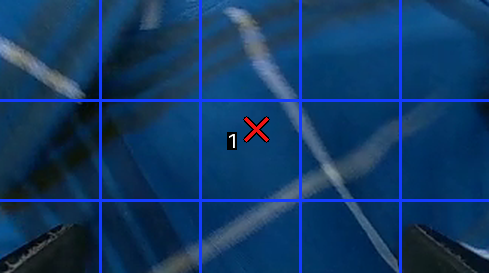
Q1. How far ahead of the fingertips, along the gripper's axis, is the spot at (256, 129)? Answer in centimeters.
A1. About 2.9 cm.

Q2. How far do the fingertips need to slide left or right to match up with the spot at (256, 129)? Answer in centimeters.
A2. 0.5 cm to the right to line up with the spot at (256, 129).

